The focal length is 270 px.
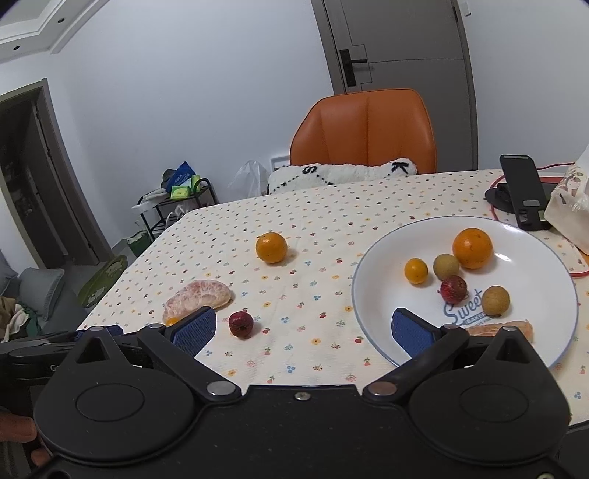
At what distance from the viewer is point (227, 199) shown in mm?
2004

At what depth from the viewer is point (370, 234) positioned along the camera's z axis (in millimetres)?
347

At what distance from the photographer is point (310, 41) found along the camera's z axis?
1.311 metres

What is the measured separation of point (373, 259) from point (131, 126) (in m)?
2.286

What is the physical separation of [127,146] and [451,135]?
2.433m

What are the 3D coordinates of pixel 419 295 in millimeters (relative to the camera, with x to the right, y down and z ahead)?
(109, 48, 238)

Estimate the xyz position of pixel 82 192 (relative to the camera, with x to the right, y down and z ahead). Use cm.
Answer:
(-215.2, -49.8, 201.2)

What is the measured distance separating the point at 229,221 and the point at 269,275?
0.681 feet

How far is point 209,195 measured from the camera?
6.374ft

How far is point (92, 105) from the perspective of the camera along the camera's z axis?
64.99 inches

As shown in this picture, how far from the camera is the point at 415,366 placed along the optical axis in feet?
0.212

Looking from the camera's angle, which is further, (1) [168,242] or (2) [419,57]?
(2) [419,57]

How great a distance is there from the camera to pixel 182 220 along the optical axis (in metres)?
0.578

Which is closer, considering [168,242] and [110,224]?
[168,242]

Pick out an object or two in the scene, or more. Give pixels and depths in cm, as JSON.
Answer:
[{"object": "red fruit", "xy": [240, 323], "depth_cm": 24.6}, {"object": "plate", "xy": [383, 294], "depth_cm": 23.7}]

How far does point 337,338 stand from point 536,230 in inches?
11.65

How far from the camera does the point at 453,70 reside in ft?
4.025

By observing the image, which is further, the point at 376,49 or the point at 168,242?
the point at 376,49
